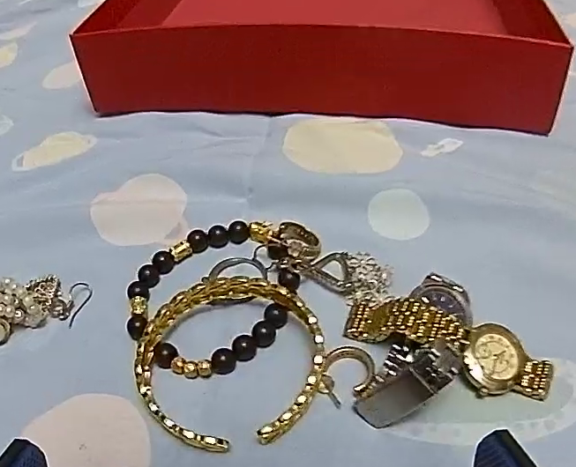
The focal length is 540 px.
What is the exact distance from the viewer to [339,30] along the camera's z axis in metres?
0.225

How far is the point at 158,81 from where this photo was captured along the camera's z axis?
258mm

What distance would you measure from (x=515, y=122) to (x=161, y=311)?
7.30 inches

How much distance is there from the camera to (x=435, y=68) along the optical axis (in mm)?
231

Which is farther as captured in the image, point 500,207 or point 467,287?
point 500,207

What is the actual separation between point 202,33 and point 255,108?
0.156ft

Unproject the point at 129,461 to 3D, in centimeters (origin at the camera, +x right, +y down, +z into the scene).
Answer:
(-4.7, 6.8, 14.7)

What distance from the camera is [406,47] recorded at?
0.742 feet

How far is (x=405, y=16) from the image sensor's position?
0.344m

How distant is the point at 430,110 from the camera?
0.816 ft

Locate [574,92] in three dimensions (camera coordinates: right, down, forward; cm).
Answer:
(16.5, -8.4, 27.4)

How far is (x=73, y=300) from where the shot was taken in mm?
192

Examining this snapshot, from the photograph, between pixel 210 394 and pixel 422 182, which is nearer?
pixel 210 394

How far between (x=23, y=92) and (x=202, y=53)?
149mm

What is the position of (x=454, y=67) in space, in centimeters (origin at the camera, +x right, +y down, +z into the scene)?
(7.5, -7.5, 22.9)

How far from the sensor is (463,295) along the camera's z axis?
0.585ft

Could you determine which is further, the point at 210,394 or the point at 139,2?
the point at 139,2

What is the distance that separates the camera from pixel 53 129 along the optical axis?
0.278m

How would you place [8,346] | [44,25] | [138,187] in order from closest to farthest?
[8,346] < [138,187] < [44,25]

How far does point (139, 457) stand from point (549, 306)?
0.483 feet

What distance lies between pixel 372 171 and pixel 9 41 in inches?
12.66

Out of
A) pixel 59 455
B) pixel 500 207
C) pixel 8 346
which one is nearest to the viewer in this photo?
pixel 59 455

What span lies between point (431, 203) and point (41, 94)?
24.4cm
